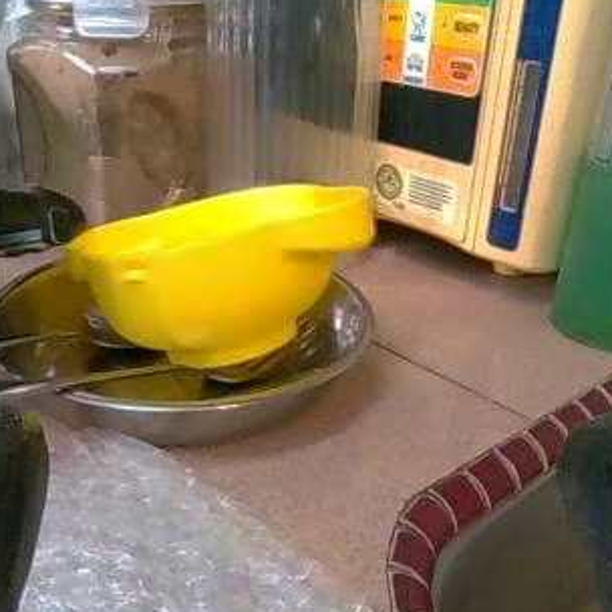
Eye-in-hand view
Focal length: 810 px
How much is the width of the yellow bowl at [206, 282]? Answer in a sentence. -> The breadth of the yellow bowl at [206, 282] is about 101 mm.
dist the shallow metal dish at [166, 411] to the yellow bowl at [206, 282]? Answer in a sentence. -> distance from the shallow metal dish at [166, 411] to the yellow bowl at [206, 282] is roughly 49 mm
